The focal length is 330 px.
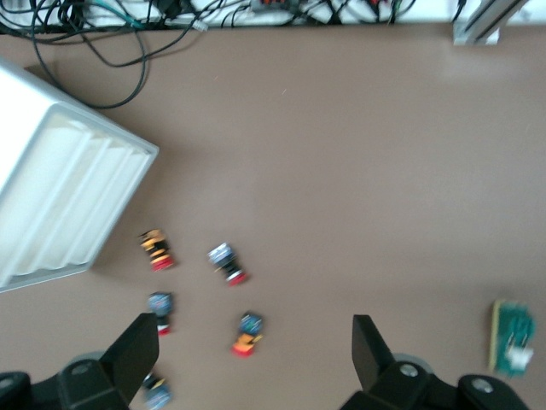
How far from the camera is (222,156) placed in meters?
0.650

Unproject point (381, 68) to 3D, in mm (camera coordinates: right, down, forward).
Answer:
(204, -269, 632)

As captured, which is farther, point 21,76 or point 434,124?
point 434,124

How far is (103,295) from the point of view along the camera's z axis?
0.662m

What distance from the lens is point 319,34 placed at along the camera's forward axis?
64.2 centimetres

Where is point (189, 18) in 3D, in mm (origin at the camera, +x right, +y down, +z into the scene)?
(-172, -381, 658)

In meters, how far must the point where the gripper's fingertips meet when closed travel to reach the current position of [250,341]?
0.490

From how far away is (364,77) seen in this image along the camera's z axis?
634 millimetres

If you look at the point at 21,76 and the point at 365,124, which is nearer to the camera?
the point at 21,76

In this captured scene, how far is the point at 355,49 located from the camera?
0.637 meters

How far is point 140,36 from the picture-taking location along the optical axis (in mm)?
666

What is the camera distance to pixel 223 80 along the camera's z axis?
653 millimetres

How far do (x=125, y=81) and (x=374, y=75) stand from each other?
19.53 inches

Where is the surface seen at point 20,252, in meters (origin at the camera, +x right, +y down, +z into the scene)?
(-0.354, 0.061, 0.455)

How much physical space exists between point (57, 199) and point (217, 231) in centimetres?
27.2

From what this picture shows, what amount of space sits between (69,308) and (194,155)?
40.4 centimetres

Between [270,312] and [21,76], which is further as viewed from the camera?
[270,312]

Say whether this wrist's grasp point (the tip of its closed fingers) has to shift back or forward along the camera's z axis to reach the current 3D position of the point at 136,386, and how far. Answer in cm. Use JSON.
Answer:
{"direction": "back", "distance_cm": 3.5}

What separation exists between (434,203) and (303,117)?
29.9cm

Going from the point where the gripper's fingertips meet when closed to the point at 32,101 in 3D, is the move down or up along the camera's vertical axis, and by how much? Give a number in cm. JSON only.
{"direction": "up", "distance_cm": 18.7}

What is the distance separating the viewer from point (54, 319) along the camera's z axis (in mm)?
668

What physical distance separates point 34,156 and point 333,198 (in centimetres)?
47.0

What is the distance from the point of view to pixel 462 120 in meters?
0.620

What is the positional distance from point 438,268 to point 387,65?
39.9 cm

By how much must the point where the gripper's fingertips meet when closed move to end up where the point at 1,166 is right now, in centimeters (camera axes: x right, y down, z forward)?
(-30.8, -11.2, 21.6)
